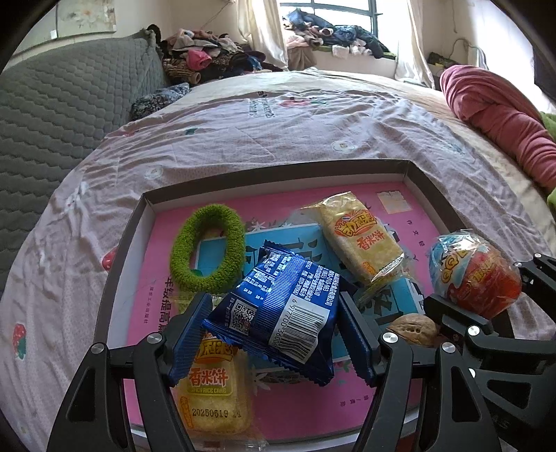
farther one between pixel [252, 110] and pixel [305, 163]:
pixel [252, 110]
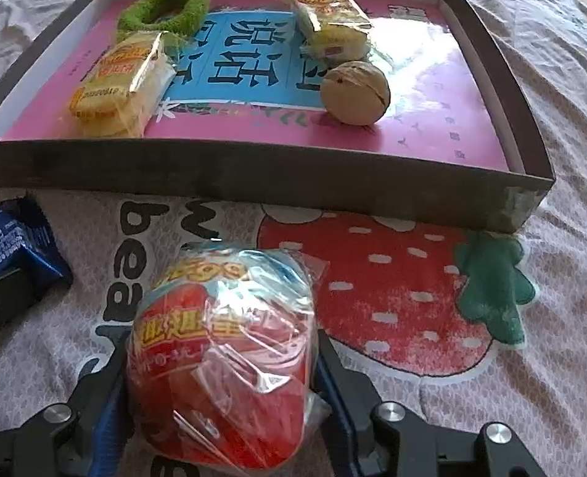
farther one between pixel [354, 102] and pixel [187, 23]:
pixel [187, 23]
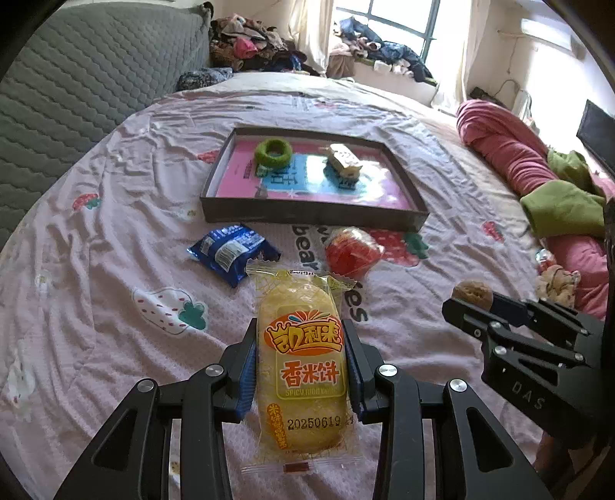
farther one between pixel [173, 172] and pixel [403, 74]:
pixel [403, 74]
